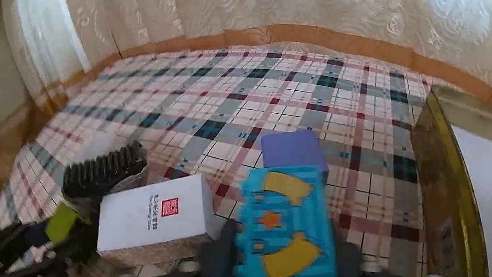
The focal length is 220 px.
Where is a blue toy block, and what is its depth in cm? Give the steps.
Position in the image: (285, 245)
Endpoints: (238, 233), (331, 227)
Size in the image = √((331 − 238)² + (233 − 227)²) = 93 px
Real size ≈ 4.2 cm
Depth = focal length × real size / size in the image = 220 × 4.2 / 93 = 9.9 cm
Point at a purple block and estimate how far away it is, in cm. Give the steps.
Position in the image: (286, 149)
Endpoints: (260, 140), (324, 159)
Size in the image = √((324 − 260)² + (159 − 140)²) = 67 px
Real size ≈ 4.5 cm
Depth = focal length × real size / size in the image = 220 × 4.5 / 67 = 14.8 cm
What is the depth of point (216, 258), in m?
0.080
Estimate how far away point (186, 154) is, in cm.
17.1
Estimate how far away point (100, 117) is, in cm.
23.1
